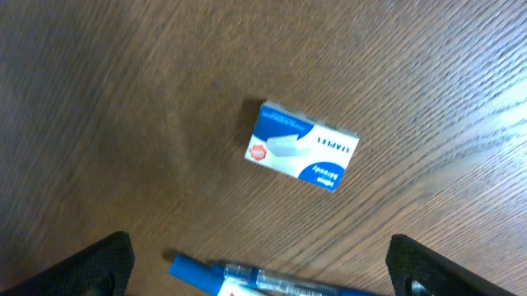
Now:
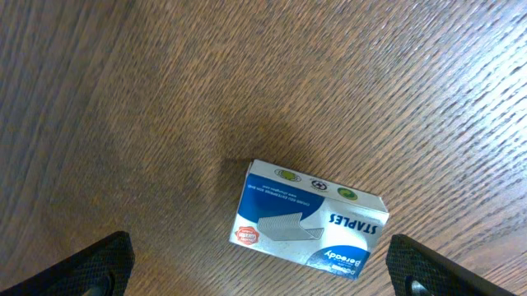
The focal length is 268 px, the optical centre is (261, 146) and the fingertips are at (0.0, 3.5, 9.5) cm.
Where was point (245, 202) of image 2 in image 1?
[259, 126]
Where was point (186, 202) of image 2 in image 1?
[213, 134]
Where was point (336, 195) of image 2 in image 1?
[323, 125]
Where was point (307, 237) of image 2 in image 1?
[301, 153]
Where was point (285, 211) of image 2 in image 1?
[286, 133]
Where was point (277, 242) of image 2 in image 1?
[278, 158]
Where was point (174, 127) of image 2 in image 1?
[210, 75]
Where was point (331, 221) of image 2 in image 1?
[318, 142]
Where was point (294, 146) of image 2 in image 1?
[295, 92]
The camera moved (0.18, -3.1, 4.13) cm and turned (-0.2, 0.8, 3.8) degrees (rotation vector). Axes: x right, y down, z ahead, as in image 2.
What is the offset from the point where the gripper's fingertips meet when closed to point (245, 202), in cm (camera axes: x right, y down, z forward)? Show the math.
Same point in image 1: (259, 126)
Lens distortion: small
With the camera's turn undone = (259, 126) rotated by (0.2, -0.8, -3.8) degrees = (254, 125)
Parallax in y = 125 - 202 = -77 px
Pixels from centre = 125 - 146 = -21 px
Depth = (focal length × move down - pixels from centre × move ahead) / parallax = (268 × (-3.1) - (-21) × 4.13) / (-77) = (-830.8 - (-86.73)) / (-77) = -744.07 / (-77) = 9.7 cm
Right of the camera = (x - centre x) × depth / focal length = (245 - 261) × 9.7 / 268 = -0.6 cm
Down from the camera = (y - centre y) × depth / focal length = (202 - 146) × 9.7 / 268 = 2.0 cm
From the fingertips = (right, down, depth) - fingertips = (-0.6, 2.0, 9.7) - (0.0, 3.5, 9.5) = (-0.6, -1.5, 0.2) cm
Would closing now pinch that exact spot? maybe
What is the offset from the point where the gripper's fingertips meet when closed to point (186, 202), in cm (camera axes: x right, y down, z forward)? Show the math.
Same point in image 1: (213, 134)
Lens distortion: small
With the camera's turn undone = (213, 134) rotated by (0.2, -0.8, -3.8) degrees = (208, 136)
Parallax in y = 136 - 202 = -66 px
Pixels from centre = 136 - 146 = -10 px
Depth = (focal length × move down - pixels from centre × move ahead) / parallax = (268 × (-3.1) - (-10) × 4.13) / (-66) = (-830.8 - (-41.3)) / (-66) = -789.5 / (-66) = 12.0 cm
Right of the camera = (x - centre x) × depth / focal length = (186 - 261) × 12.0 / 268 = -3.4 cm
Down from the camera = (y - centre y) × depth / focal length = (202 - 146) × 12.0 / 268 = 2.5 cm
From the fingertips = (right, down, depth) - fingertips = (-3.4, 2.5, 12.0) - (0.0, 3.5, 9.5) = (-3.4, -1.0, 2.5) cm
Would closing now pinch that exact spot? no
